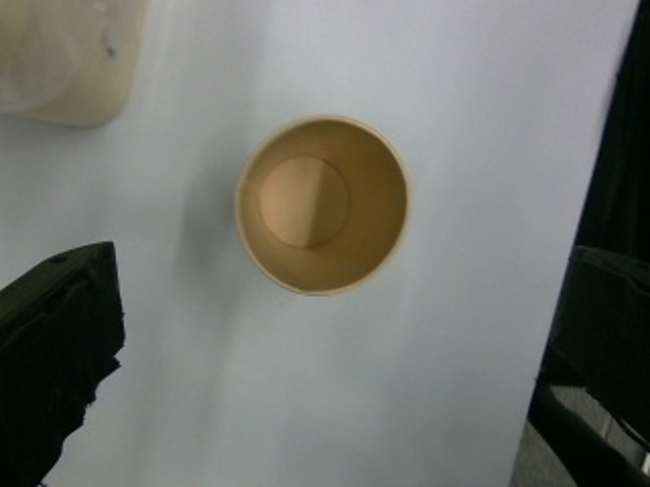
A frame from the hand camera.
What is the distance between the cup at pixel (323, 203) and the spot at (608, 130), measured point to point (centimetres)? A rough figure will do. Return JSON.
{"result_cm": 18}
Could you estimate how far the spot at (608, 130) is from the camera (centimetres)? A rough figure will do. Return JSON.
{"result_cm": 28}
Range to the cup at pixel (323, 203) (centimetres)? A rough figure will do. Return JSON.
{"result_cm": 26}
